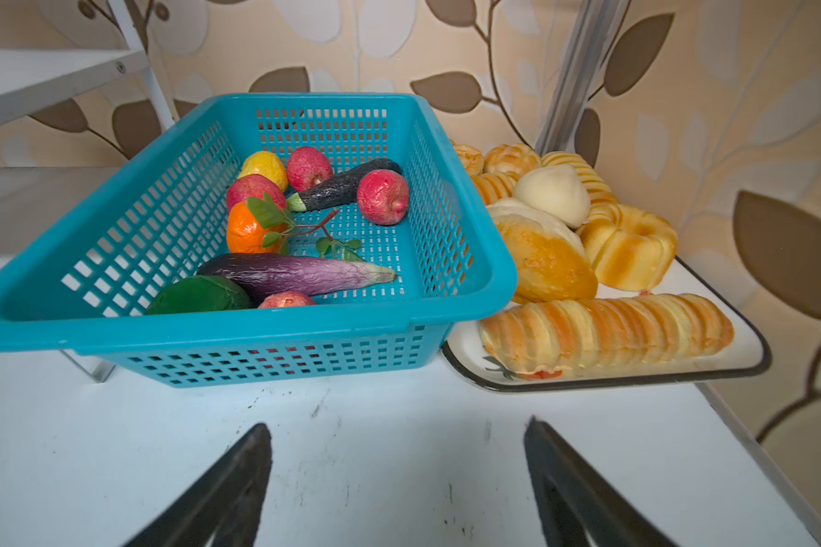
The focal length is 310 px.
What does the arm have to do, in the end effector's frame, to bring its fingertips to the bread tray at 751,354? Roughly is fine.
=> It's 0.28 m right, 0.08 m down and 0.12 m forward.
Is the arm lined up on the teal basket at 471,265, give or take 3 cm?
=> no
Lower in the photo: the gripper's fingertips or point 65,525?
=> Point 65,525 is lower in the photo.
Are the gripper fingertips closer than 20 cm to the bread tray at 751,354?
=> no
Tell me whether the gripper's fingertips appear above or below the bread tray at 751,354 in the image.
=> The gripper's fingertips appear below the bread tray at 751,354 in the image.
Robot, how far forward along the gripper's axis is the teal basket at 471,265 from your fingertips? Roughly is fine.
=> Close to 0.11 m.
